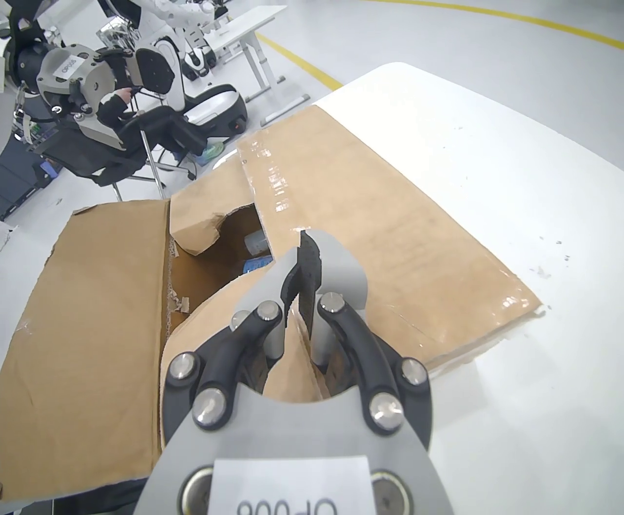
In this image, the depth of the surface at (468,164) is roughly 0.35m.
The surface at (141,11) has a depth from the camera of 1.39m.
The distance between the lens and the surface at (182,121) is 1.74m.
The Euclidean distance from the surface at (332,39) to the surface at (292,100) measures 1.21m.
